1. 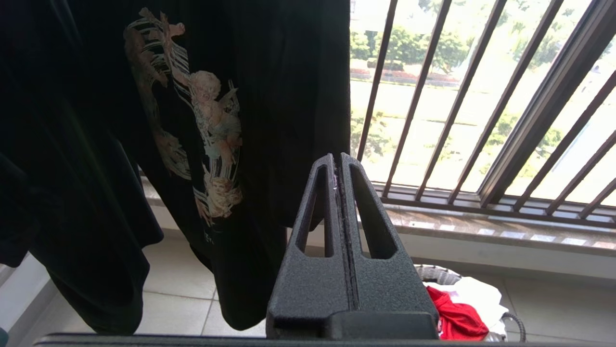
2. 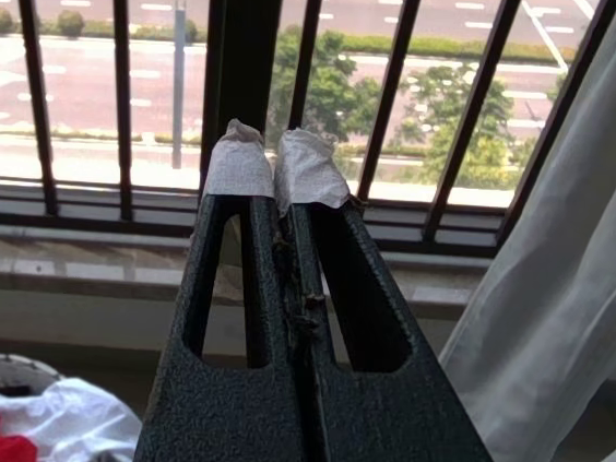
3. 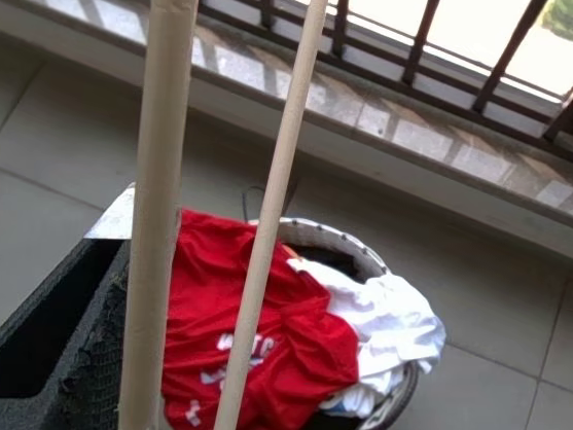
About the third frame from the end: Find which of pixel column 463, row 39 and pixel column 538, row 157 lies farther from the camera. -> Pixel column 538, row 157.
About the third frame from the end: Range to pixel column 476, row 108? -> Approx. 97.7 centimeters.
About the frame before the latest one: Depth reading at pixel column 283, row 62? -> Approx. 106.0 centimeters.
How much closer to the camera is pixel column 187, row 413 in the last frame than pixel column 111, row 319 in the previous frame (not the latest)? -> 32.4 centimeters.
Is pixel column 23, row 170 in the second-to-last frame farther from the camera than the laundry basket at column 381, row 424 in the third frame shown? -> Yes.
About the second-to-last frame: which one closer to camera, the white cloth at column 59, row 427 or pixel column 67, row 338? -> The white cloth at column 59, row 427.
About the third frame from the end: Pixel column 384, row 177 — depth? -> Approx. 121.7 centimeters.
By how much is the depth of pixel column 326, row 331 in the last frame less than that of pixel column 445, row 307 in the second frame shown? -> 30.5 centimeters.
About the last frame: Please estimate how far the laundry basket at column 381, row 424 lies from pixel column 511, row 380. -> Approx. 50.8 centimeters.
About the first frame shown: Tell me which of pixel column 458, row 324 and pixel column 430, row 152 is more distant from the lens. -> Pixel column 430, row 152.
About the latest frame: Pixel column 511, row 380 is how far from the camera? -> Approx. 129.0 centimeters.
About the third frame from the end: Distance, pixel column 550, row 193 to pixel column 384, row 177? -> Approx. 65.2 centimeters.
